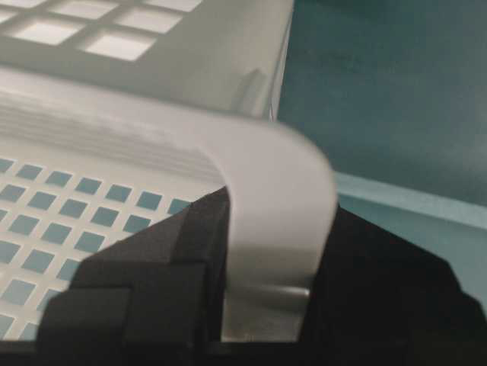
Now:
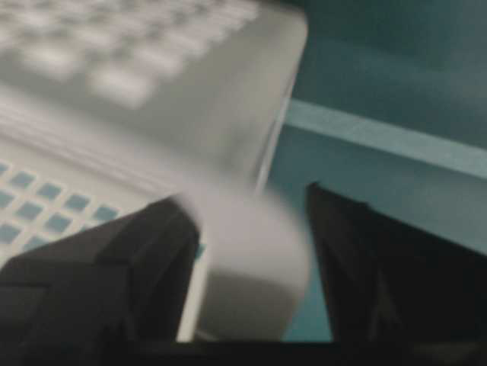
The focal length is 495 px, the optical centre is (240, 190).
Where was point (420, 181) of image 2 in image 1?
[376, 216]
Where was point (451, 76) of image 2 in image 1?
[396, 134]
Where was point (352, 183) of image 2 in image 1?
hidden
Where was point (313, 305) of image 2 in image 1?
hidden
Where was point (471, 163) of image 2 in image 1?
[417, 201]
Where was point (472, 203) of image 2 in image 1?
[420, 232]
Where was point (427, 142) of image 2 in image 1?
[380, 185]
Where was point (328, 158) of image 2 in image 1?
hidden
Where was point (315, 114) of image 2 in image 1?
hidden
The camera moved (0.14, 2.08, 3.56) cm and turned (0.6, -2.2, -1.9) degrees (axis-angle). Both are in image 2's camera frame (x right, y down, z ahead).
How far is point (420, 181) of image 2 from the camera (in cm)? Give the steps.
In image 1: (376, 216)
Lens distortion: small
With the camera's turn undone = (376, 216) rotated by (-0.6, 2.2, 1.9) degrees = (396, 226)
Disparity in y = 226 - 181 = 45 px
Pixels from centre = 226 - 190 = 36 px
Depth = (focal length × move down - pixels from centre × move ahead) / disparity = (495 × 2.08 - 36 × 3.56) / 45 = (1029.6 - 128.16) / 45 = 901.44 / 45 = 20.0 cm
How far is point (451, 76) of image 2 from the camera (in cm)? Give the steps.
In image 1: (396, 134)
Lens distortion: small
With the camera's turn undone = (396, 134) rotated by (-0.6, 2.2, 1.9) degrees = (419, 144)
Disparity in y = 144 - 76 = 68 px
Pixels from centre = 144 - 190 = -46 px
Depth = (focal length × move down - pixels from centre × move ahead) / disparity = (495 × 2.08 - (-46) × 3.56) / 68 = (1029.6 - (-163.76)) / 68 = 1193.36 / 68 = 17.5 cm
